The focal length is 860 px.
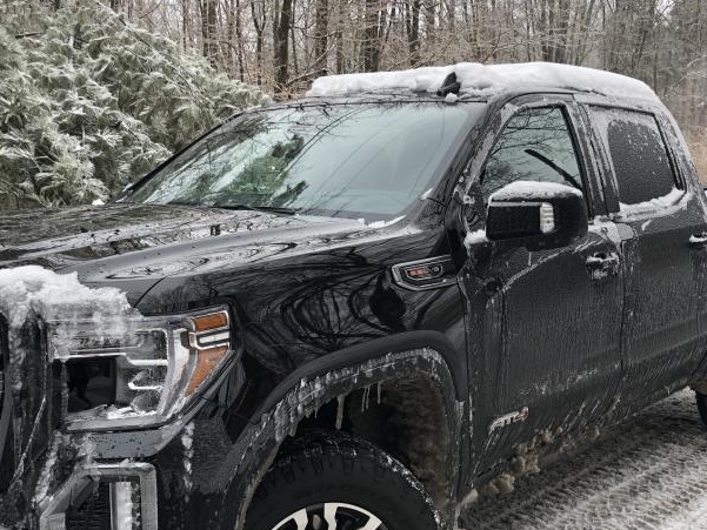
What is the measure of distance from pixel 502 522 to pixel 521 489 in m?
0.45

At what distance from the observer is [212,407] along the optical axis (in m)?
2.22

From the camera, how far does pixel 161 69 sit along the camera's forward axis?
26.8ft

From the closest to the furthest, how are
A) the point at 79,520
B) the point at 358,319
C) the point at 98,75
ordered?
the point at 79,520, the point at 358,319, the point at 98,75

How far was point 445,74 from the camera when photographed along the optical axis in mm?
3789

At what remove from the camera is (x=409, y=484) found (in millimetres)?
2721

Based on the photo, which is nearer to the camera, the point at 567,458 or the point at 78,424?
the point at 78,424

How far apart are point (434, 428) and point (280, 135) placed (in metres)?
1.63

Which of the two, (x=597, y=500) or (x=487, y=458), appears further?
(x=597, y=500)

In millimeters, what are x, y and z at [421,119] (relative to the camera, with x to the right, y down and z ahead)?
(278, -594, 3587)

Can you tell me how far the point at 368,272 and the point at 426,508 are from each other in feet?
2.60

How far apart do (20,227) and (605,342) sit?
8.13ft

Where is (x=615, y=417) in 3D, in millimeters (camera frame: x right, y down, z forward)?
(1289, 754, 4243)

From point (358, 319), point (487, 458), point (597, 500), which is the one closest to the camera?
point (358, 319)

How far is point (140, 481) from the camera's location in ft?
6.96

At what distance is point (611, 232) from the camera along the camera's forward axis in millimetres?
3896

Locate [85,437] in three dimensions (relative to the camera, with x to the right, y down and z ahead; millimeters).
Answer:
(-678, 436, 2128)

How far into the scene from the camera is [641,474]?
15.6 ft

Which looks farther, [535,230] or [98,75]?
[98,75]

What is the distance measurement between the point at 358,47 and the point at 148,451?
16.3 m

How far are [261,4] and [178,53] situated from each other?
11.9 meters

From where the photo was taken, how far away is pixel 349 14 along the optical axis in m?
16.7

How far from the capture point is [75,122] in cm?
686
